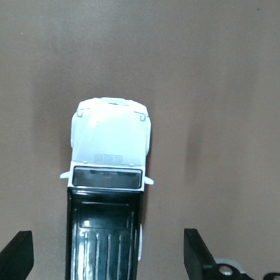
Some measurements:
### Give the straight-line distance between the white jeep toy near 107,194 and the tool tip.
(a) 0.6 cm
(b) 1.1 cm
(c) 3.7 cm
(d) 2.0 cm
c

